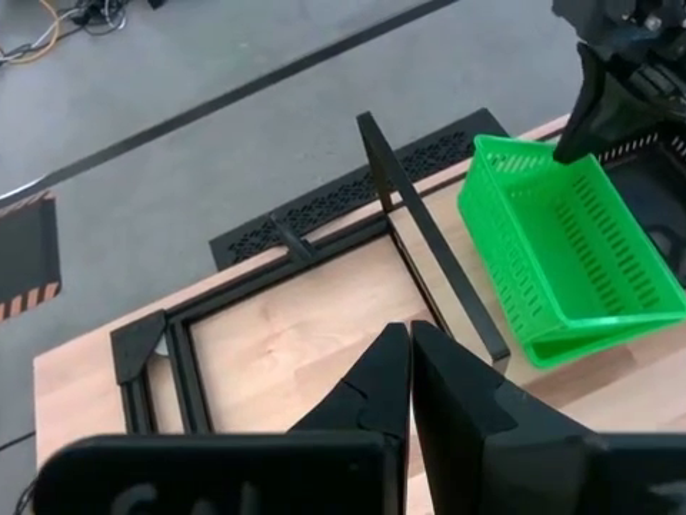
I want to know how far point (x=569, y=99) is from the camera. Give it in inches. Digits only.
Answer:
61.1
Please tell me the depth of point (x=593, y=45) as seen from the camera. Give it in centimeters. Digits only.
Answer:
27.6
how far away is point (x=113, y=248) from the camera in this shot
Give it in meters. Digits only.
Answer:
1.717
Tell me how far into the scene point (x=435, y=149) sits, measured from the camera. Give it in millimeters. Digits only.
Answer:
872
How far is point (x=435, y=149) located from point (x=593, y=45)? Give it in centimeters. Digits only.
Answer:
60.1
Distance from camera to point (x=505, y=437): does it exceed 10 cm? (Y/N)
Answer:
N
